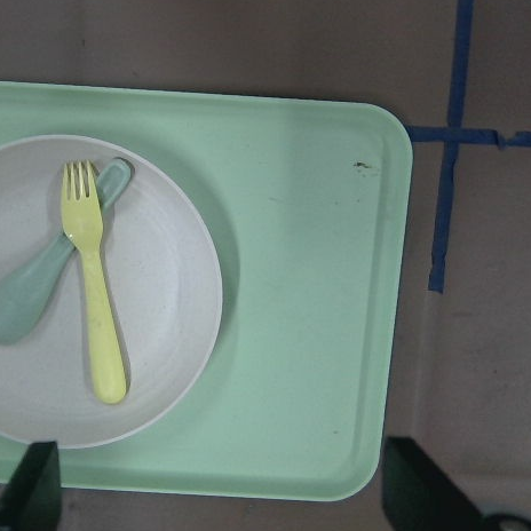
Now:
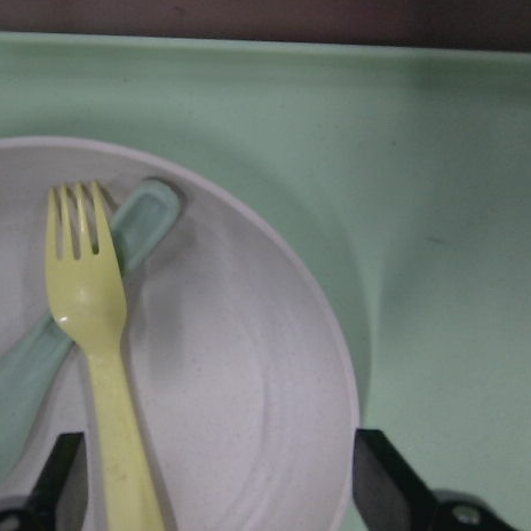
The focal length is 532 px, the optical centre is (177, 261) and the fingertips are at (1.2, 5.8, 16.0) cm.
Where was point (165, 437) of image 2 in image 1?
[123, 306]
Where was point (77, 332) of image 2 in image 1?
[76, 240]
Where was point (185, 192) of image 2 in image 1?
[135, 166]
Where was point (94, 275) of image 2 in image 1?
[86, 208]
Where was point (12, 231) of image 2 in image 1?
[43, 186]
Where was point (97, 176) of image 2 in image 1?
[89, 157]
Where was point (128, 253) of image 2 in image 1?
[104, 198]
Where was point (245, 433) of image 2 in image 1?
[168, 305]
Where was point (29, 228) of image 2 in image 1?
[52, 185]
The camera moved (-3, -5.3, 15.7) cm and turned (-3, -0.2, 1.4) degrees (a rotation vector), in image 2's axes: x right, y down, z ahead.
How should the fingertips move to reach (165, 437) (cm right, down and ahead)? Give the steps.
Match in image 1: (123, 306)
Lens distortion: small
Without the rotation = (123, 306) rotated by (3, 0.2, -1.4) degrees = (126, 279)
Shift in y = 279 - 437 = -158 px
Pixels from centre = 279 - 261 = 18 px
Depth = (focal length * move down - pixels from centre * move ahead) / shift = (532 * (-5.3) - 18 * 15.7) / (-158) = (-2819.6 - 282.6) / (-158) = -3102.2 / (-158) = 19.6 cm
Right of the camera = (x - centre x) * depth / focal length = (165 - 177) * 19.6 / 532 = -0.4 cm
Down from the camera = (y - centre y) * depth / focal length = (437 - 261) * 19.6 / 532 = 6.5 cm
Offset = (right, down, depth) - fingertips = (-0.4, 6.5, 19.6) - (1.2, 5.8, 16.0) = (-1.6, 0.7, 3.6) cm
Between the fingers? no
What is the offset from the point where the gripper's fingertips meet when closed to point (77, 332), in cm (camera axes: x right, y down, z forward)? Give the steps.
Match in image 1: (76, 240)
Lens distortion: small
Without the rotation = (76, 240) rotated by (3, 0.2, -1.4) degrees = (77, 215)
Shift in y = 215 - 332 = -117 px
Pixels from centre = 215 - 261 = -46 px
Depth = (focal length * move down - pixels from centre * move ahead) / shift = (532 * (-5.3) - (-46) * 15.7) / (-117) = (-2819.6 - (-722.2)) / (-117) = -2097.4 / (-117) = 17.9 cm
Right of the camera = (x - centre x) * depth / focal length = (77 - 177) * 17.9 / 532 = -3.4 cm
Down from the camera = (y - centre y) * depth / focal length = (332 - 261) * 17.9 / 532 = 2.4 cm
Offset = (right, down, depth) - fingertips = (-3.4, 2.4, 17.9) - (1.2, 5.8, 16.0) = (-4.6, -3.4, 1.9) cm
Between the fingers? no
